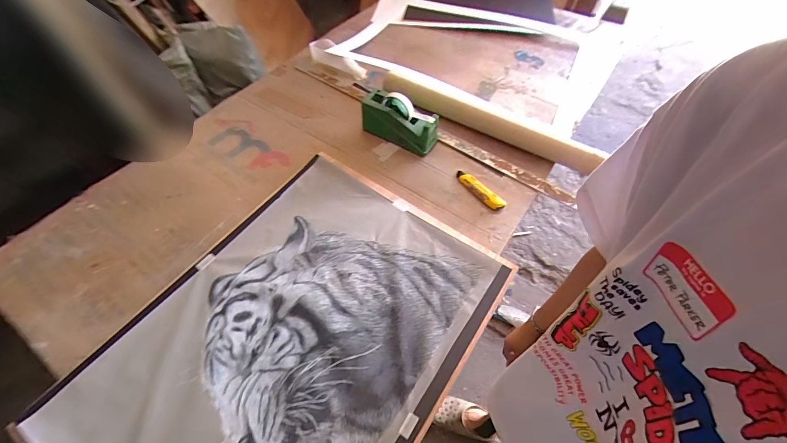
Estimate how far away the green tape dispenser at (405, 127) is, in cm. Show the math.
Edge pixels: (361, 102), (438, 137)
Actual span ≈ 22.2 cm
Span in the image = √((438 - 361)² + (137 - 102)²) = 85 px
Focal length ≈ 340 px
Distance from the camera = focal length · actual span / span in the image = 340 · 22.2 / 85 = 88.8 cm
